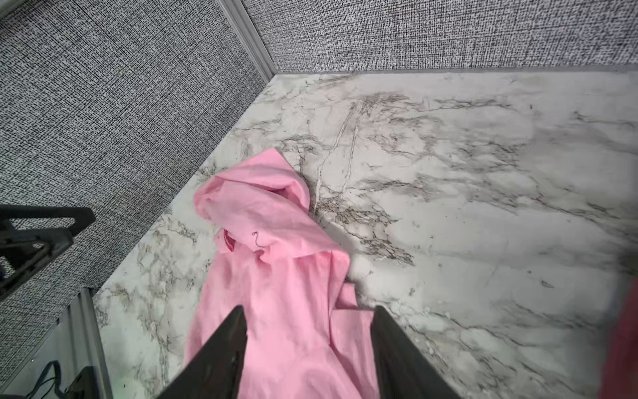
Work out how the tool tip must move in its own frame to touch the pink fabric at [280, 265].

Left 3.8 centimetres, down 13.2 centimetres, forward 16.8 centimetres

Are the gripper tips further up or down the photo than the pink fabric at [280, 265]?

Down

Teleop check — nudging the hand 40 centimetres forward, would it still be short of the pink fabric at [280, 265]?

No

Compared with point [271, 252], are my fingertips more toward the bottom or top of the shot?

Bottom

